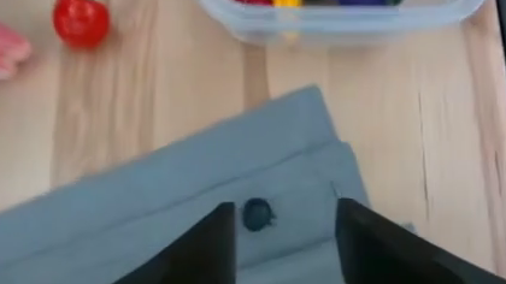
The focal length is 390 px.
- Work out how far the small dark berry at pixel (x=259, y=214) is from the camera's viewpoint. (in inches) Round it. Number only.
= 7
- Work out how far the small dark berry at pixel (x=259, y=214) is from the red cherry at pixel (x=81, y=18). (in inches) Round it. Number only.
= 5
